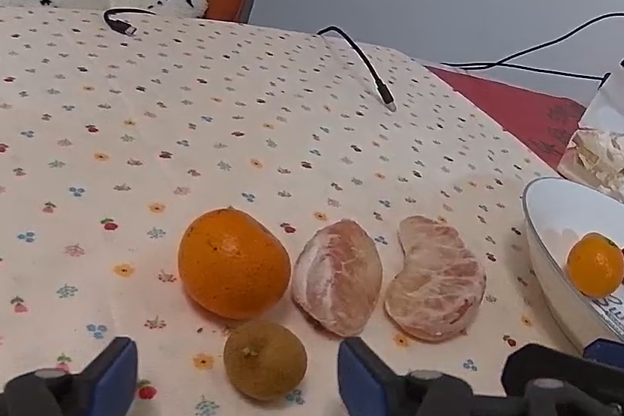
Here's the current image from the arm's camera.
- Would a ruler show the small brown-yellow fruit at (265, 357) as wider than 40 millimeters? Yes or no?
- no
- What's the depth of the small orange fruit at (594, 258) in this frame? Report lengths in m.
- 0.280 meters
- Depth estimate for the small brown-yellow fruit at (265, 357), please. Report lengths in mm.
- 174 millimeters
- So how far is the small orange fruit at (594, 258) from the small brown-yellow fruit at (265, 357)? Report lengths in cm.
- 22.7 centimeters
